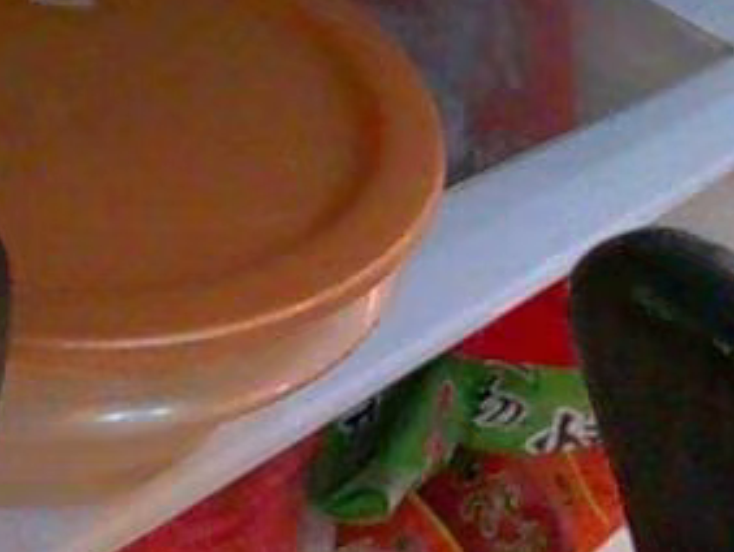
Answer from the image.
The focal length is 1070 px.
Which one is more in the foreground, the point at (x=321, y=227) or the point at (x=490, y=464)? Answer: the point at (x=321, y=227)
For this image, determine the depth of the point at (x=123, y=238). Answer in centimetres. Answer: 16.5 centimeters
What's the straight distance from the point at (x=11, y=29) over to the point at (x=316, y=110)? Answer in centimetres. Answer: 6.4 centimeters
Please estimate how far the point at (x=490, y=464) lies from the point at (x=298, y=493). Answer in centimetres. Answer: 12.5 centimeters
How far off is the point at (x=316, y=110) from whoever took this picture? Answer in centimetres. Answer: 21.0 centimeters
Say which is more distant from the camera: the point at (x=665, y=503) or the point at (x=11, y=29). Answer: the point at (x=11, y=29)
